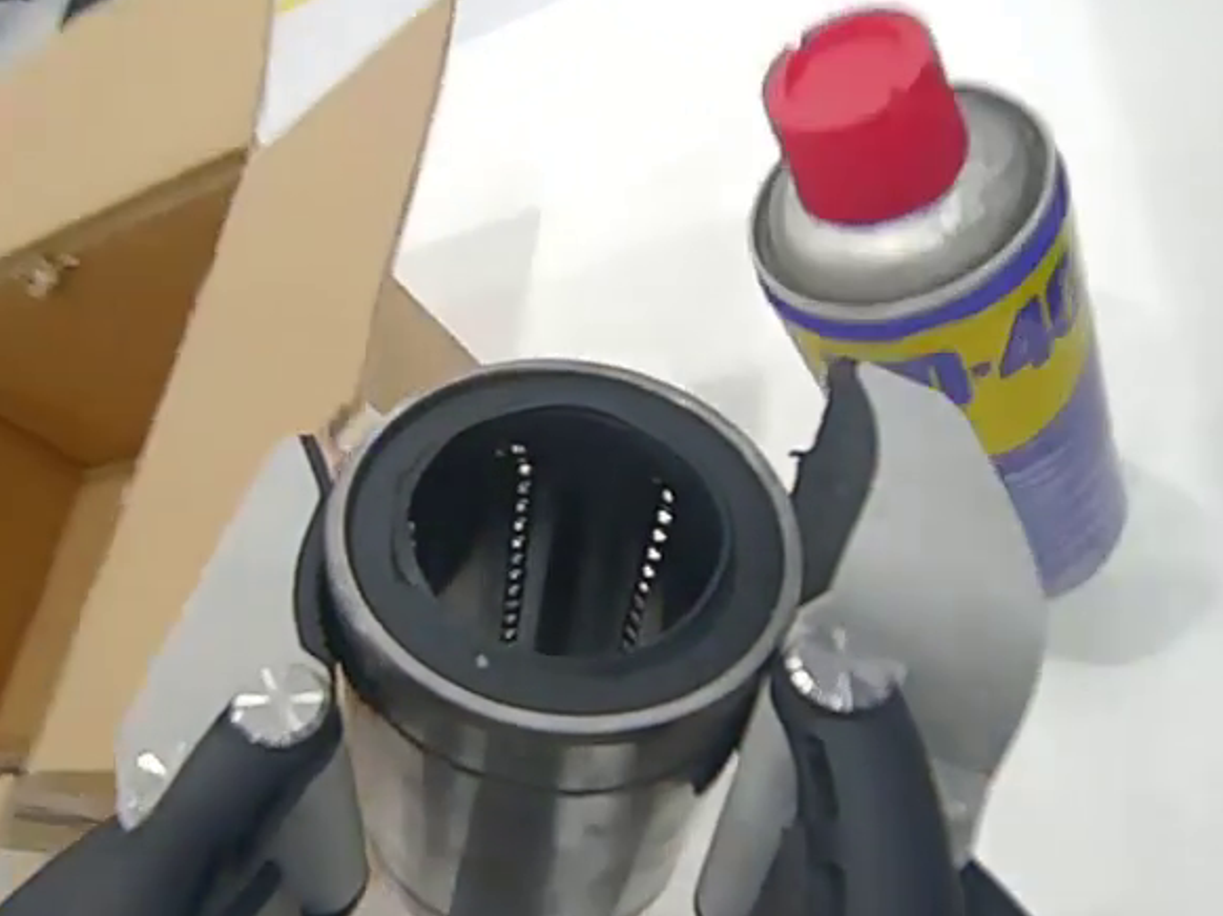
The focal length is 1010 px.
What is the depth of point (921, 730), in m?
0.091
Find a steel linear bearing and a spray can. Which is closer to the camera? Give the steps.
Steel linear bearing: at (555, 727), depth ~ 9.2 cm
Spray can: at (940, 299), depth ~ 19.6 cm
Compare the depths: 9.2 < 19.6
Answer: steel linear bearing
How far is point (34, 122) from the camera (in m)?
0.488
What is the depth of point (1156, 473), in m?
0.303
